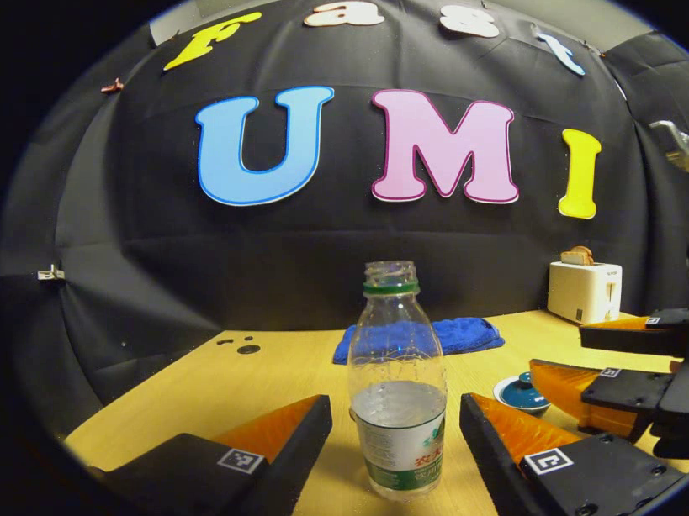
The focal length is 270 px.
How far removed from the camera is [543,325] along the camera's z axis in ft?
1.648

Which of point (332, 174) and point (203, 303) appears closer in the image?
point (332, 174)

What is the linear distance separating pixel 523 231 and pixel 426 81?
49.3 cm

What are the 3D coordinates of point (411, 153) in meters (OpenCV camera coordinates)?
(0.132, -0.254, 0.526)

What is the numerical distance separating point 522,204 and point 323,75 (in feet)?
1.975

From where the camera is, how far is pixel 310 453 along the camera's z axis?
0.316 ft

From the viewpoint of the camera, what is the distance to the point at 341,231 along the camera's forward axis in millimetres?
568

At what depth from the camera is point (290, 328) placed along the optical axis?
63.5 centimetres

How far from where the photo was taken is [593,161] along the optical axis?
49.5 cm

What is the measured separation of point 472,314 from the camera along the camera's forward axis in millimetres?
623

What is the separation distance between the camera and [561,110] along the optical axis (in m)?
0.478

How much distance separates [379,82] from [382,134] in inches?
6.47

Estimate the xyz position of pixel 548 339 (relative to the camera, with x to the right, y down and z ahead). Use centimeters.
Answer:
(41.3, 19.1, 42.3)

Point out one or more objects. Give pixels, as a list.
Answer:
- teacup [522, 392]
- clear uncapped water bottle [398, 388]

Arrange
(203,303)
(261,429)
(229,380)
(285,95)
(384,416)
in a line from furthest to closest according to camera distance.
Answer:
1. (203,303)
2. (285,95)
3. (229,380)
4. (384,416)
5. (261,429)

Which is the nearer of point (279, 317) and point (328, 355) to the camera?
point (328, 355)

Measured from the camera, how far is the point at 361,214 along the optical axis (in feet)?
1.836

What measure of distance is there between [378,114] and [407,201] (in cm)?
23.1
